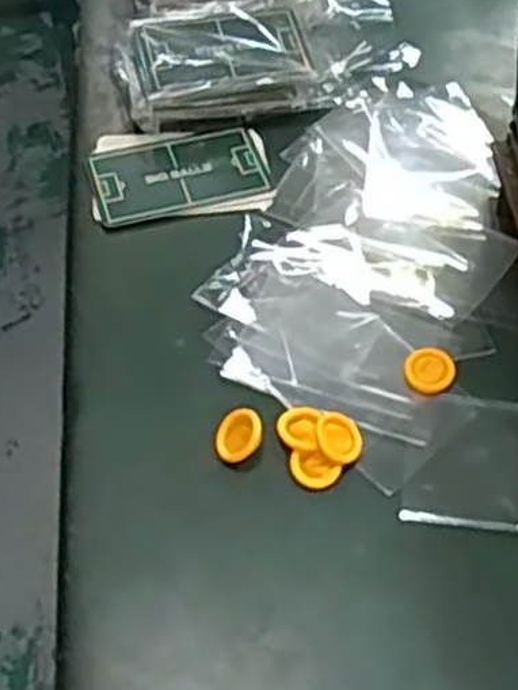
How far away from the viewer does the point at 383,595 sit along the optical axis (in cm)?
33.5

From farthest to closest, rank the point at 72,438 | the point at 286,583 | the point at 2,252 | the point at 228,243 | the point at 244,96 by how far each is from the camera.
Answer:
the point at 2,252 > the point at 244,96 > the point at 228,243 > the point at 72,438 > the point at 286,583

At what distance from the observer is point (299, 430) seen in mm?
364

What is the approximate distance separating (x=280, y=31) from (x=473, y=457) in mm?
253

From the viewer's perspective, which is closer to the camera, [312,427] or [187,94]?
[312,427]

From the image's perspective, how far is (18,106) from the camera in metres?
1.690

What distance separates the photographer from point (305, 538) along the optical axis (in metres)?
0.347

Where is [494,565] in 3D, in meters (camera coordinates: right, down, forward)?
(0.085, 0.079, 0.338)

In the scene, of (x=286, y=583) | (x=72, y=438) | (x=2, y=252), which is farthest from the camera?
(x=2, y=252)

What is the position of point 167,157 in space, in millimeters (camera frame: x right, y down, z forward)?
(-46, -95, 476)

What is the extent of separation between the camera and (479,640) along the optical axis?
12.80 inches

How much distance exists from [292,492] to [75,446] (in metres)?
0.087

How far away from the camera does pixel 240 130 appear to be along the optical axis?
482mm

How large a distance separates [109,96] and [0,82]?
133.3 centimetres

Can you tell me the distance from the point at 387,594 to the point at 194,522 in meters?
0.075

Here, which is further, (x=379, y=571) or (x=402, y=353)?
(x=402, y=353)

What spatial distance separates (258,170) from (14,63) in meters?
1.426

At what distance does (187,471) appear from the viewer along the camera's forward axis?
0.364m

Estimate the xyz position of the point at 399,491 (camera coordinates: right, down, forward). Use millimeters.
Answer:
(53, 55, 355)

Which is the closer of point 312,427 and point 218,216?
point 312,427

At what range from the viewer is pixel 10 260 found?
146.8 centimetres

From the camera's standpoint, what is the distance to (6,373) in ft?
4.348

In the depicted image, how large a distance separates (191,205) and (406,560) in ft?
0.658
